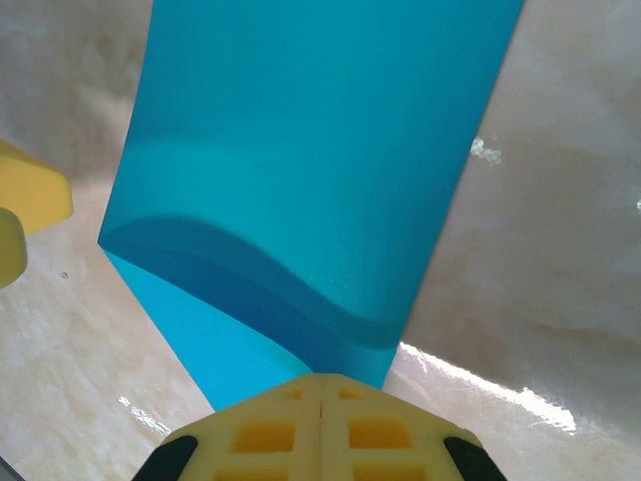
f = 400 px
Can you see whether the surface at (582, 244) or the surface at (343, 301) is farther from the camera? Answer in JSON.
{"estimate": "surface at (343, 301)"}
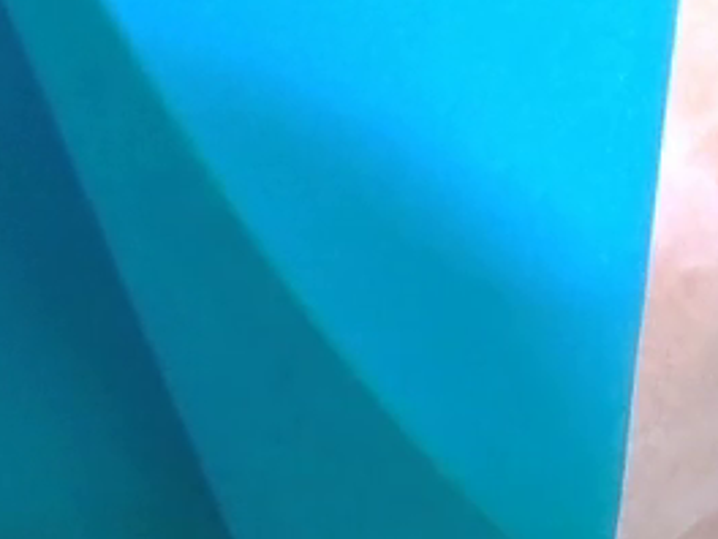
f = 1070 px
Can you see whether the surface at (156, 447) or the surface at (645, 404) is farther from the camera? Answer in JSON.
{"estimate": "surface at (645, 404)"}
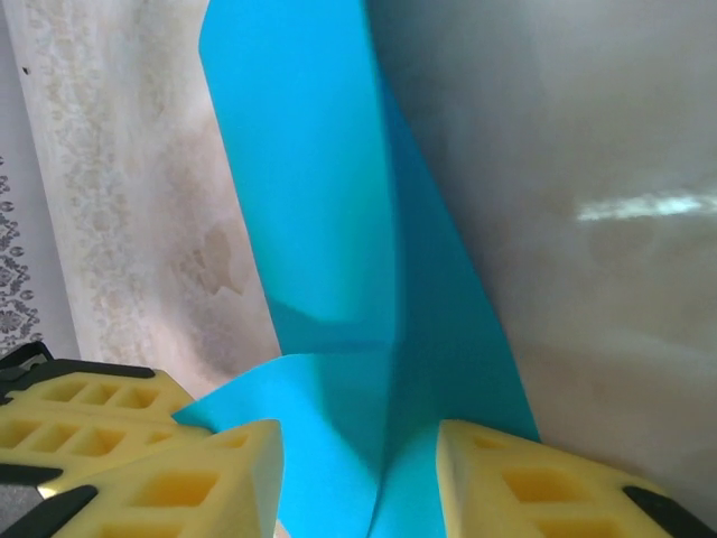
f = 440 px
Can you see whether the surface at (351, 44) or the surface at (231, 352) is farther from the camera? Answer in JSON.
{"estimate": "surface at (231, 352)"}
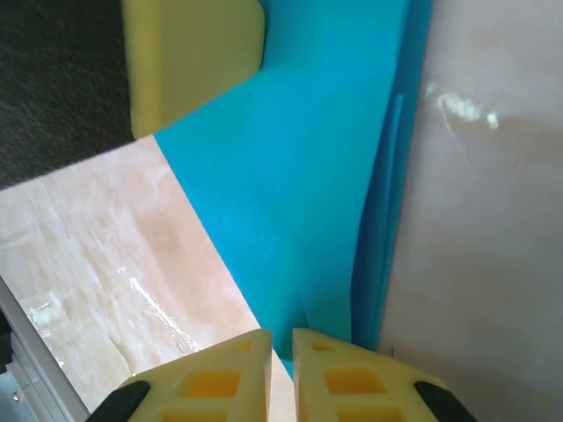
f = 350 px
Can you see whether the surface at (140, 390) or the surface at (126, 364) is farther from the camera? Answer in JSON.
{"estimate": "surface at (126, 364)"}
